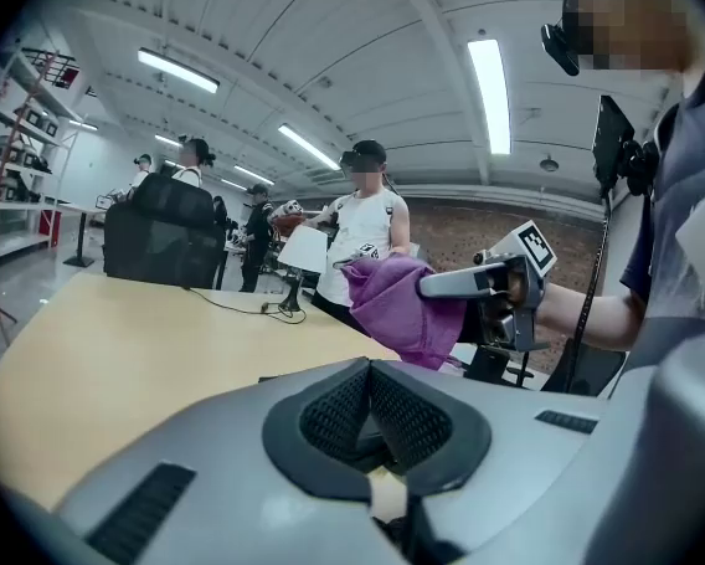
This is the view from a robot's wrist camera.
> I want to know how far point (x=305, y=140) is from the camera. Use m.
2.300 meters
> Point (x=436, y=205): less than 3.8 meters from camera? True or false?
true
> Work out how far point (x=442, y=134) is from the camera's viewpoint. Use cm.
182.7 centimeters
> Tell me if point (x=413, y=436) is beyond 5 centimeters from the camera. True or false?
true
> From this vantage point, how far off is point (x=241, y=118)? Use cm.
241.9 centimeters
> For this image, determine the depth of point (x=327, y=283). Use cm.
99.1 centimeters
